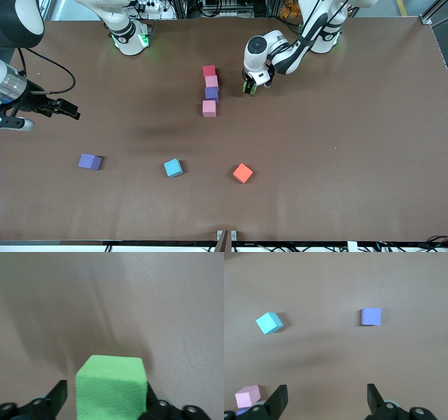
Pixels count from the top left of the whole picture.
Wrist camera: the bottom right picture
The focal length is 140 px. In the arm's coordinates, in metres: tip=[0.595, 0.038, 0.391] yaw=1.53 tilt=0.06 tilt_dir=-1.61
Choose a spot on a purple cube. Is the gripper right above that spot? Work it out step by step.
Purple cube: at (371, 316)
Going straight down, the gripper lands at: (339, 339)
Gap right in the picture ≈ 0.117 m
Gap up in the picture ≈ 0.091 m
Picture right, in the arm's axes = (cos(yaw), sin(yaw)) = (cos(1.53), sin(1.53)) = (0.041, 0.999)
Picture up, in the arm's axes = (-sin(yaw), cos(yaw)) = (-0.999, 0.041)
Move = gap right × picture right + gap up × picture up = 0.117 × (0.041, 0.999) + 0.091 × (-0.999, 0.041) = (-0.086, 0.121) m
New position = tip + move = (0.595, 0.038) + (-0.086, 0.121) = (0.509, 0.159) m
Length of the move = √((-0.086)² + 0.121²) = 0.148 m
Lined up (within 0.02 m)? 0.148 ≥ 0.02, so no
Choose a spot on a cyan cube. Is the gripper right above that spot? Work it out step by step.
Cyan cube: at (269, 323)
Going straight down, the gripper lands at: (339, 339)
Gap right in the picture ≈ -0.256 m
Gap up in the picture ≈ 0.071 m
Picture right, in the arm's axes = (cos(yaw), sin(yaw)) = (cos(1.53), sin(1.53)) = (0.041, 0.999)
Picture up, in the arm's axes = (-sin(yaw), cos(yaw)) = (-0.999, 0.041)
Move = gap right × picture right + gap up × picture up = -0.256 × (0.041, 0.999) + 0.071 × (-0.999, 0.041) = (-0.081, -0.253) m
New position = tip + move = (0.595, 0.038) + (-0.081, -0.253) = (0.514, -0.215) m
Length of the move = √((-0.081)² + (-0.253)²) = 0.266 m
Lined up (within 0.02 m)? 0.266 ≥ 0.02, so no
